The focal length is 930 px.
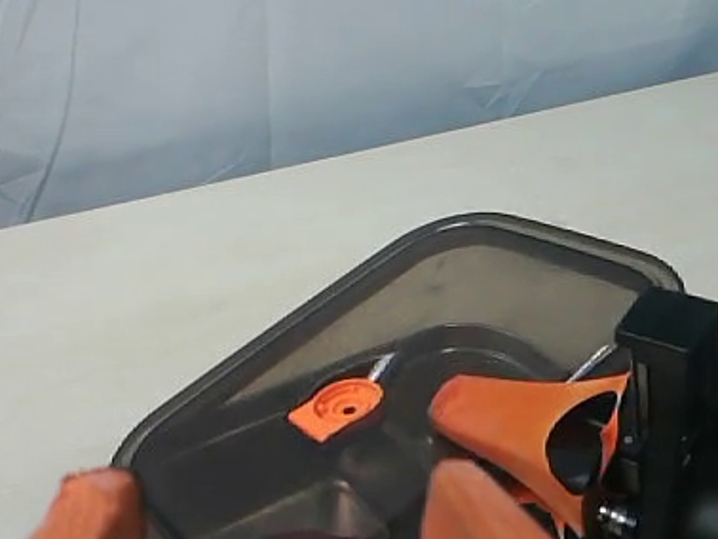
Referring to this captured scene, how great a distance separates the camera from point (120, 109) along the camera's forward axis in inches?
30.15

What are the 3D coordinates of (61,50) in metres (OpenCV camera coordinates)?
(-0.231, -0.171, 0.715)

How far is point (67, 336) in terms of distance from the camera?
22.98 inches

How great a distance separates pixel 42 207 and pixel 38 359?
0.249 m

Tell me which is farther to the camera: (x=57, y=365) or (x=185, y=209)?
(x=185, y=209)

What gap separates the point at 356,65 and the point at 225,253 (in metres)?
0.270

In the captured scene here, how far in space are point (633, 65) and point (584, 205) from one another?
1.128ft

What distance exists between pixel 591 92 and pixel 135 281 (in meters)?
0.593

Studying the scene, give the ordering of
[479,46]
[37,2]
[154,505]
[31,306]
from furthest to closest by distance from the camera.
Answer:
1. [479,46]
2. [37,2]
3. [31,306]
4. [154,505]

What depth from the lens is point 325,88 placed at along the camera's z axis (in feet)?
2.816

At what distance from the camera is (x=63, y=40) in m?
0.712

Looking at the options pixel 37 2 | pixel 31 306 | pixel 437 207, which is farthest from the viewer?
pixel 437 207

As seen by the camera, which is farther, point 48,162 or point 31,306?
point 48,162

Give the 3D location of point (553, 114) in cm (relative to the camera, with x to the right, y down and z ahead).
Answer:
(18.5, -14.8, 92.5)

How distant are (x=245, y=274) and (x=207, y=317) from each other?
0.061 metres

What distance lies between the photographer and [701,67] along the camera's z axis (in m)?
1.104

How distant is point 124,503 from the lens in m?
0.103

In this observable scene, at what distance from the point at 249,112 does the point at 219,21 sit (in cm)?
9.0

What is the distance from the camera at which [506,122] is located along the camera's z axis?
0.909 m

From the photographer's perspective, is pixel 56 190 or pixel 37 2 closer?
pixel 37 2

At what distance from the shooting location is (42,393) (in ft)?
1.750

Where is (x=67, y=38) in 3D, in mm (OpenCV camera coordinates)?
(-226, -179, 714)

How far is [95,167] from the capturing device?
780 millimetres
